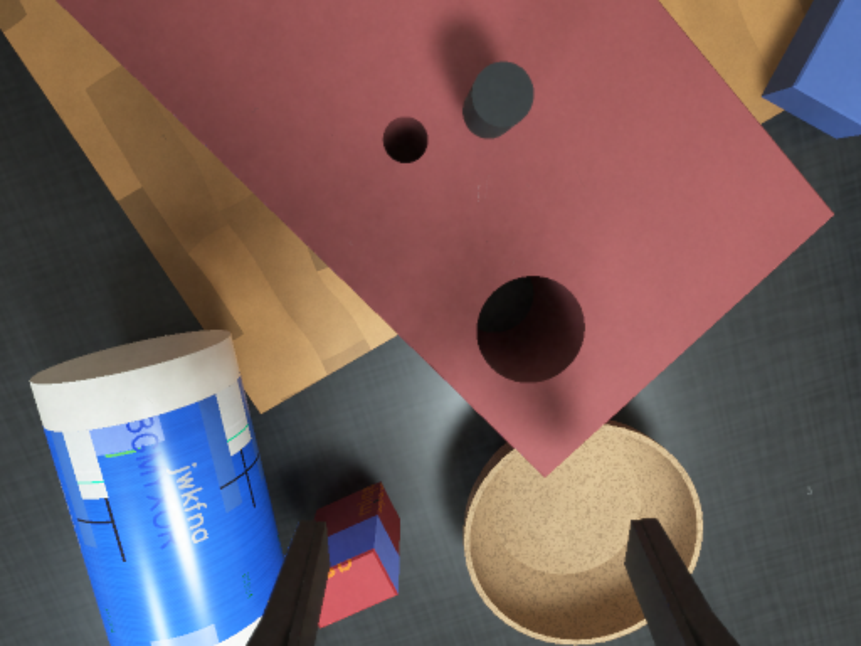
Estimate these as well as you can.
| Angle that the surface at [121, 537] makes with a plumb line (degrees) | 83 |
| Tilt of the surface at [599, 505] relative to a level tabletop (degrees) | 0 |
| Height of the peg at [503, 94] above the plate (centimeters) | 2.4 |
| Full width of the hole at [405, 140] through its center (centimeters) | 1.2 |
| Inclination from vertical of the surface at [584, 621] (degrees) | 11 |
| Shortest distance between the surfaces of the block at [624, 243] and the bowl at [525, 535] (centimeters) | 0.5 |
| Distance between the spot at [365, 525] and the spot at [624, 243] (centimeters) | 13.4 |
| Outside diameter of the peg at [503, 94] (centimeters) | 1.4 |
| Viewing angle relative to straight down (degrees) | 11 |
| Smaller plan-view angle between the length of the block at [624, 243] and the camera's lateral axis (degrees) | 45 |
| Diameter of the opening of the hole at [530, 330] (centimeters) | 3.1 |
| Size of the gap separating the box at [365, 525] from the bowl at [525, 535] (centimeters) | 2.4 |
